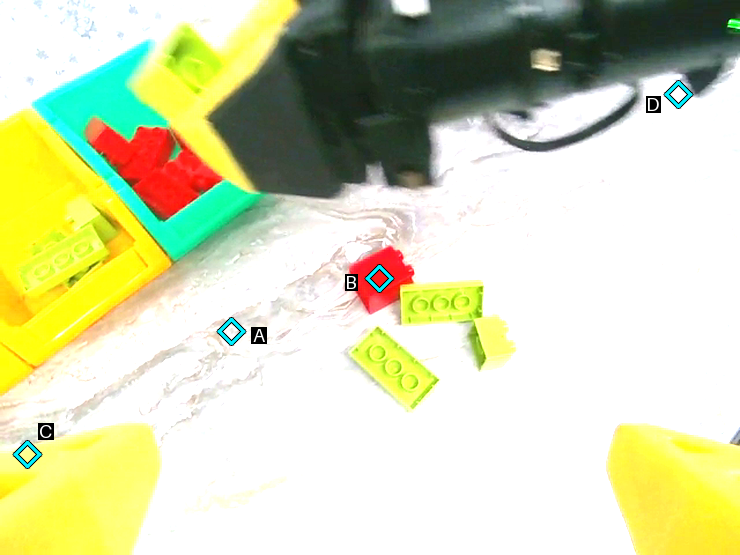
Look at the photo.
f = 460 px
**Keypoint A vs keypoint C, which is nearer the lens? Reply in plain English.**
Measured from the camera, the closer of keypoint A and keypoint C is keypoint C.

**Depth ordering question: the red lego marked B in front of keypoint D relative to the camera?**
yes

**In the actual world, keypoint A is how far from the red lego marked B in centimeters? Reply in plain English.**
The 3D distance between keypoint A and the red lego marked B comes to 12.6 centimetres.

